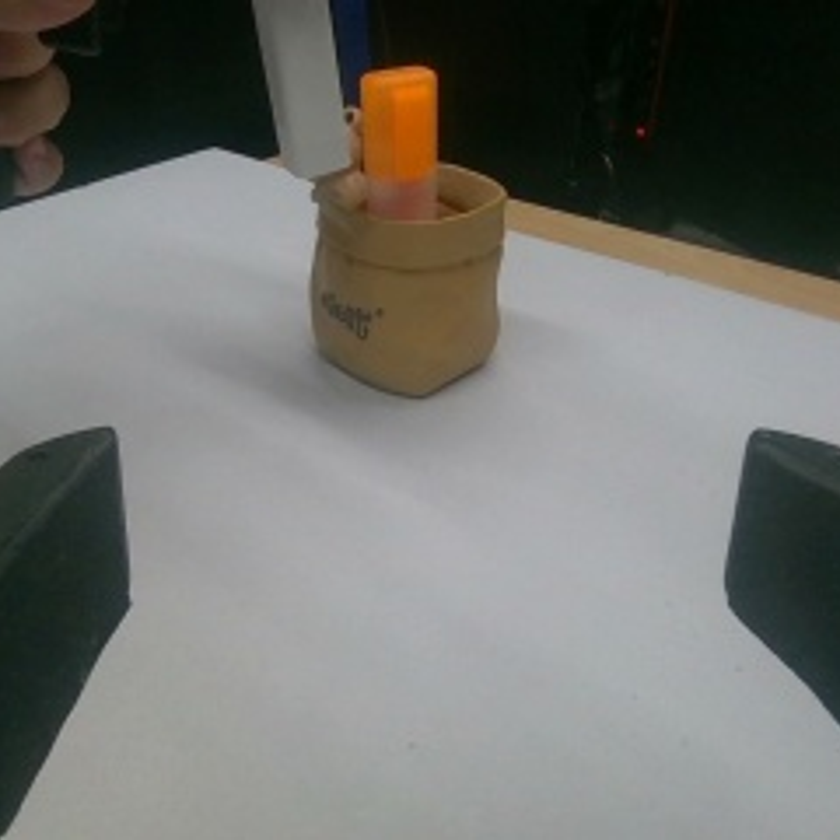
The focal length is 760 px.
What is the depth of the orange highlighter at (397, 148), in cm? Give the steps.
Real span: about 5.2 cm
Opposite edges: (397, 68), (397, 218)
Span in the image = 218 - 68 = 150 px
Depth = focal length * real span / span in the image = 760 * 5.2 / 150 = 26.3 cm
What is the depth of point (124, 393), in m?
0.331
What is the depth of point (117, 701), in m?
0.203
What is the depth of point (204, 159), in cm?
62.4
